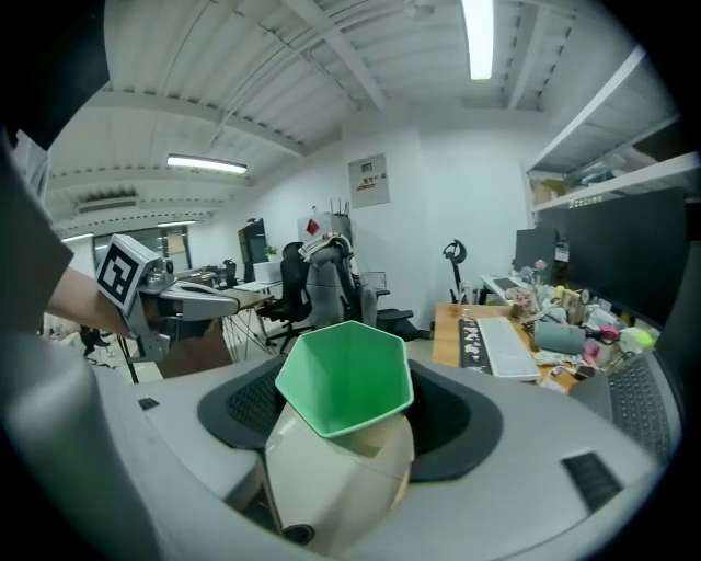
Is it the cup at (x=344, y=378) or the surface at (x=284, y=253) that's closer to the camera?
A. the surface at (x=284, y=253) B. the cup at (x=344, y=378)
B
Looking at this photo, would you say the surface at (x=236, y=252) is nearer to the camera than the surface at (x=303, y=209)?
A. Yes B. No
B
How far does the surface at (x=317, y=153) lie from the point of view of this shot?
A. 2.22 m B. 1.54 m
A
How far off is the surface at (x=274, y=230) from whoever took this picture?
A. 5.13 m B. 3.07 m
B
the depth at the surface at (x=206, y=190)?
A. 4.79 m B. 3.01 m
B
Guess how far the surface at (x=360, y=251) is from the lens.
A. 1.11 m B. 2.01 m C. 0.61 m
B
